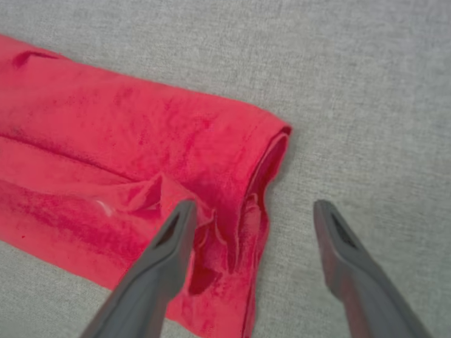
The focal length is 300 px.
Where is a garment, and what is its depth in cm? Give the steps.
Position in the image: (64, 153)
Endpoints: (33, 255), (87, 65)
Apparent size = sqrt((87 - 33)^2 + (255 - 65)^2) = 198 px
Actual size ≈ 12.5 cm
Depth = focal length * actual size / apparent size = 300 * 12.5 / 198 = 18.9 cm
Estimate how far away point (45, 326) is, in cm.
19.1
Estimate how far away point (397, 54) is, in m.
0.146
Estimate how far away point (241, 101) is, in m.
0.161
